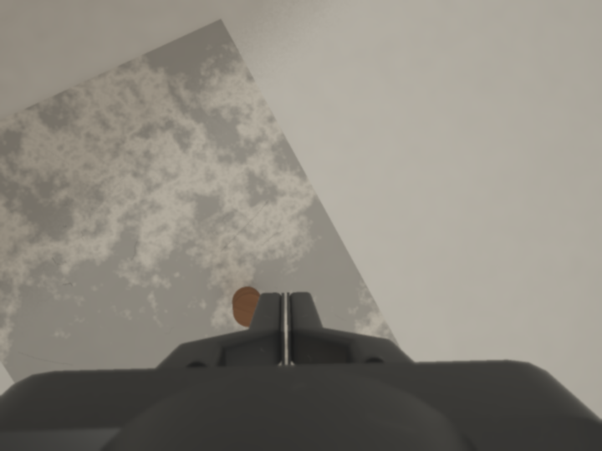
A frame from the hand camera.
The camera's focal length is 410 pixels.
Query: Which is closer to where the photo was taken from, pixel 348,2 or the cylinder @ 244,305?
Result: the cylinder @ 244,305
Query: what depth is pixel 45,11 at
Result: 289 mm
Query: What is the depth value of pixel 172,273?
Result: 302 mm
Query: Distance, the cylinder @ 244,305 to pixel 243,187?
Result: 90 mm
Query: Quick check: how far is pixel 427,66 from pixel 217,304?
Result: 256 mm
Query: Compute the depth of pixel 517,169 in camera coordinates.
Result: 354 mm
